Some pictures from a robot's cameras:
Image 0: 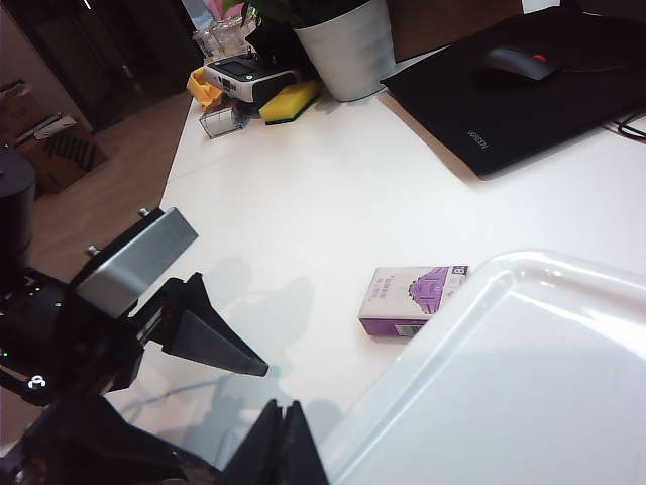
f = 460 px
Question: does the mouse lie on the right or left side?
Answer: right

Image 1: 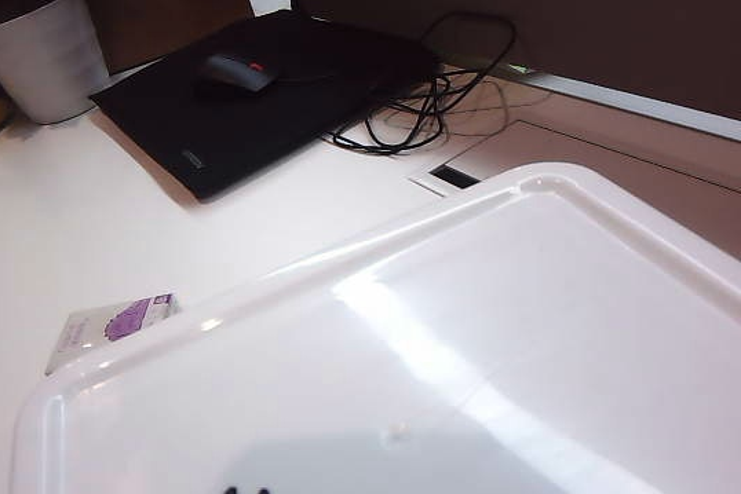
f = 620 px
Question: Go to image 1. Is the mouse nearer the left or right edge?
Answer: left

